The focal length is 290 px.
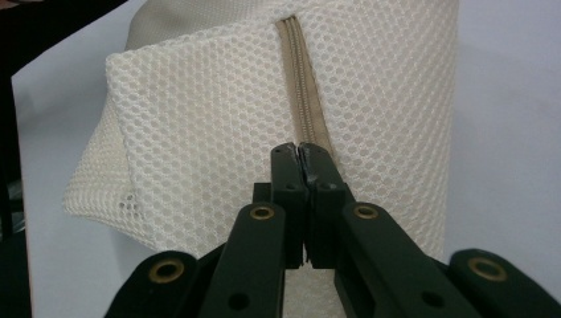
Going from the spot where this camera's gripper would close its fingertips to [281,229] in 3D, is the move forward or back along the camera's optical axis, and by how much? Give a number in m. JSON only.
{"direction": "back", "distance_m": 0.045}

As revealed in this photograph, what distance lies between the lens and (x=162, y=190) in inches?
4.74

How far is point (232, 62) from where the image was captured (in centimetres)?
15.5

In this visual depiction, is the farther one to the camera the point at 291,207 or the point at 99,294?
the point at 99,294

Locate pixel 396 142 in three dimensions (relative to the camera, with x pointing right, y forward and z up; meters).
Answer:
(0.048, 0.119, 0.007)

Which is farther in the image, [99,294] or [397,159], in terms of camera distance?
[99,294]

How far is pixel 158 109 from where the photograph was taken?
0.455ft

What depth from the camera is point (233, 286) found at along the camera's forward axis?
52 mm

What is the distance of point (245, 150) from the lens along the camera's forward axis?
0.431 feet

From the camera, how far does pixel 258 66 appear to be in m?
0.149

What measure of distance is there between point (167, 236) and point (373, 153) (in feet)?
0.290

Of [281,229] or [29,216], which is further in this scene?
[29,216]

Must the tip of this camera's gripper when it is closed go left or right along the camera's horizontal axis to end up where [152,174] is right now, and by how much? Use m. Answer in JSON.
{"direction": "left", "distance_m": 0.063}

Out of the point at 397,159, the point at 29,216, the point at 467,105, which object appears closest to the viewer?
the point at 397,159

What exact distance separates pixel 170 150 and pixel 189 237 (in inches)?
1.62

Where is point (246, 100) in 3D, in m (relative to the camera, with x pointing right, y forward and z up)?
(-0.017, 0.143, 0.029)

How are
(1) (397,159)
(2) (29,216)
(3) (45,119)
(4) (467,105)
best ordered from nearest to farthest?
(1) (397,159) → (4) (467,105) → (2) (29,216) → (3) (45,119)

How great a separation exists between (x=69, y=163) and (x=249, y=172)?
0.246 meters

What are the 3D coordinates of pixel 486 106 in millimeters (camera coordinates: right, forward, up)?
(127, 176, 32)

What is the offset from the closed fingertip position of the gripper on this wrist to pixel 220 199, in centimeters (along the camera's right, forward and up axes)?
(-3.4, 0.7, -1.0)

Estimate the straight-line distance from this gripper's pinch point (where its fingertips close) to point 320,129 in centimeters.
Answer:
2.4

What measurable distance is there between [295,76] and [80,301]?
202 mm

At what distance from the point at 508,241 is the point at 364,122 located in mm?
93

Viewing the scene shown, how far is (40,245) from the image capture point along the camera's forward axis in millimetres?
229

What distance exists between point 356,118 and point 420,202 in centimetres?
4.2

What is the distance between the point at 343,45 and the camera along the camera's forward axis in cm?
13.5

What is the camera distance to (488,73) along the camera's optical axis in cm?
18.8
